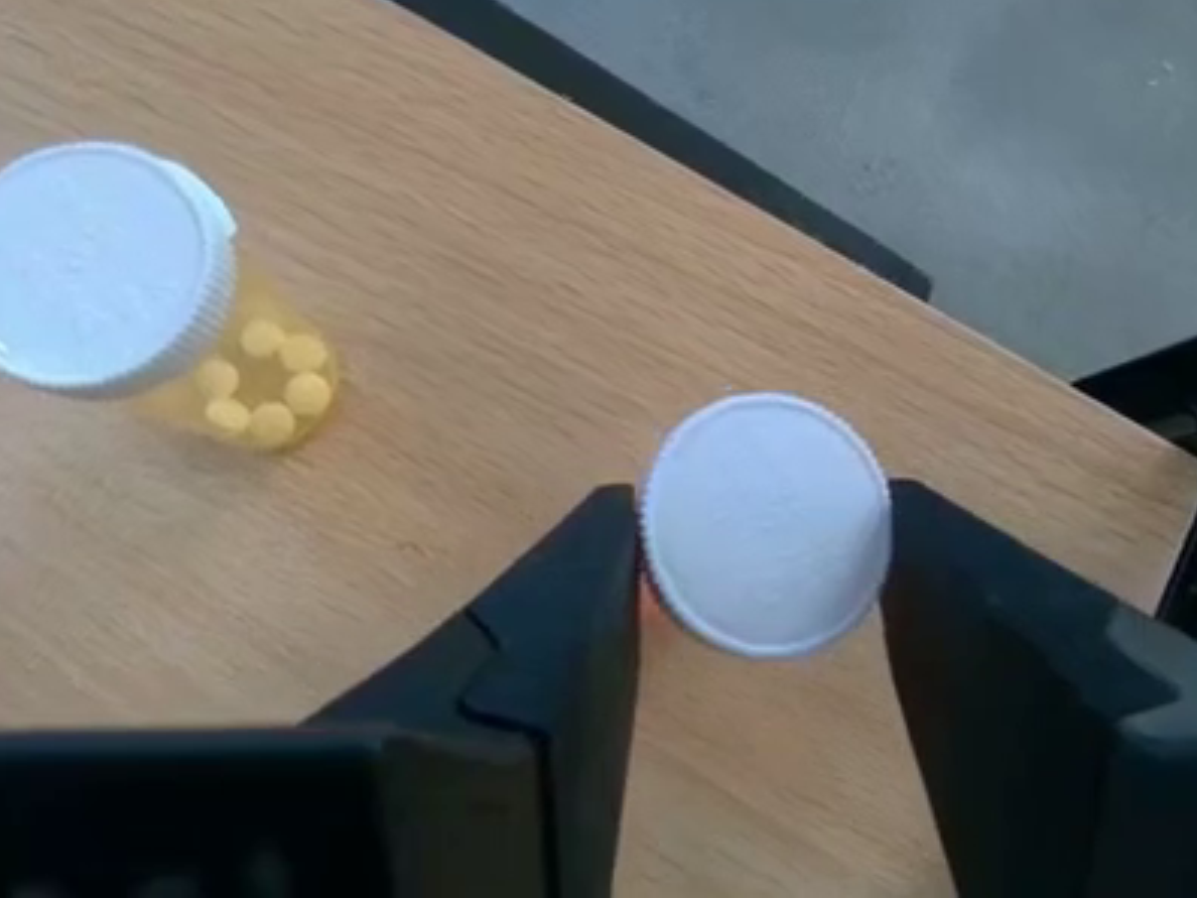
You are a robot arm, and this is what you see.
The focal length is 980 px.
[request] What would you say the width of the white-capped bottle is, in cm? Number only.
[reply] 2.5
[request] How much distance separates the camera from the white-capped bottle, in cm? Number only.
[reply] 9.6
